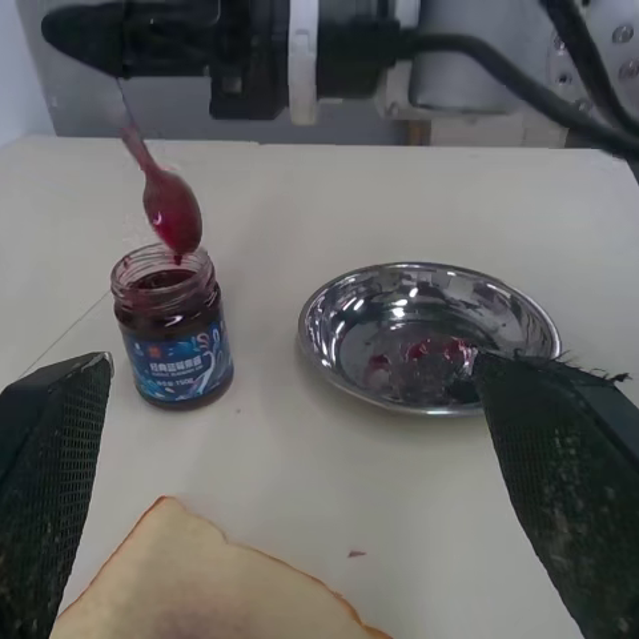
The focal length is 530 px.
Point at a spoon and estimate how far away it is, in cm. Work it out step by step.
Position in the image: (159, 191)
Edge pixels: (142, 197), (182, 177)
Size in the image = √((182 - 142)² + (197 - 177)²) = 45 px
True size ≈ 2.1 cm
Distance = focal length · true size / size in the image = 530 · 2.1 / 45 = 24.7 cm
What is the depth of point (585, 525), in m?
0.068
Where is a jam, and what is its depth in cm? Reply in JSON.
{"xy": [169, 326], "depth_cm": 26.2}
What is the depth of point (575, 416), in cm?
7.0
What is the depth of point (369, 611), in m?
0.198
